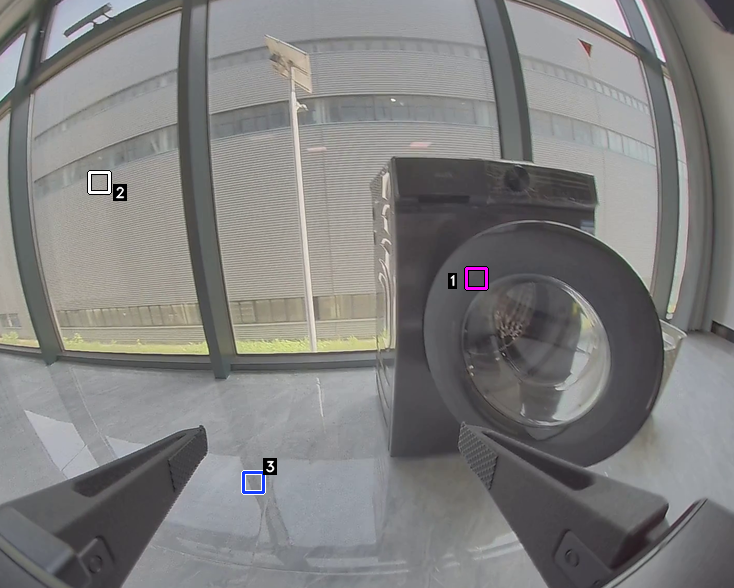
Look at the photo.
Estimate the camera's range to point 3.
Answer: Estimated at 64.1 cm.
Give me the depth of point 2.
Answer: Close to 94.9 cm.
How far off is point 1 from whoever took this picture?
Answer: It's 62.2 cm away.
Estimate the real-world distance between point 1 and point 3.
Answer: They're about 82.3 cm apart.
